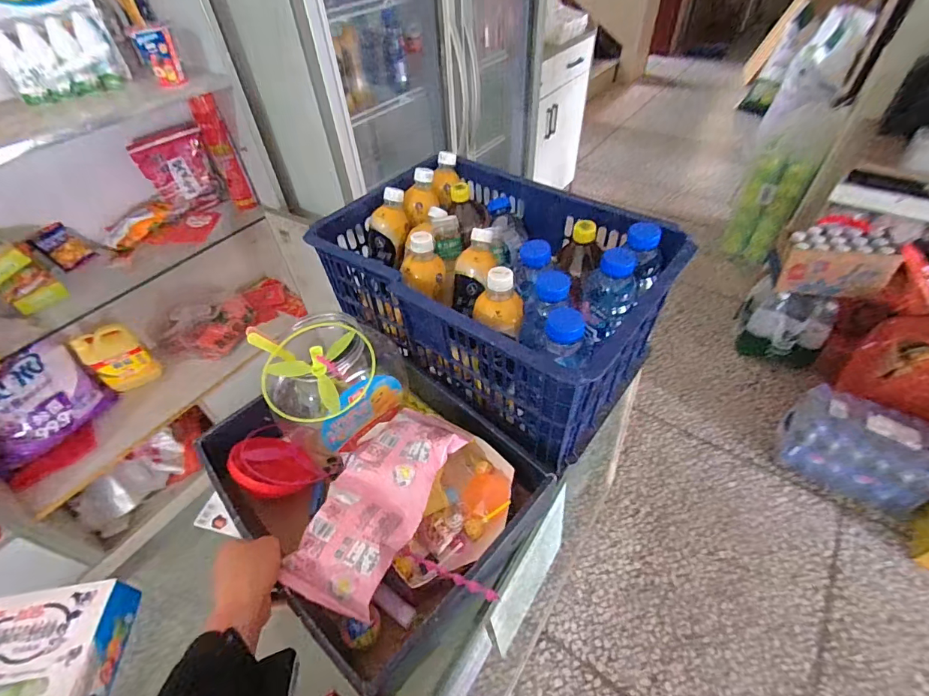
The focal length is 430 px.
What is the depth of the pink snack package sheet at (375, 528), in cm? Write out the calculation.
Edge pixels: (430, 415), (323, 607)
Physical size ~ 25.5 cm
Size in the image = sqrt((430 - 323)**2 + (607 - 415)**2) = 220 px
Depth = focal length * physical size / size in the image = 430 * 25.5 / 220 = 49.8 cm
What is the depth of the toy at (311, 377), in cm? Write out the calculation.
Edge pixels: (247, 341), (371, 341)
Physical size ~ 14.7 cm
Size in the image = 371 - 247 = 124 px
Depth = focal length * physical size / size in the image = 430 * 14.7 / 124 = 51.0 cm
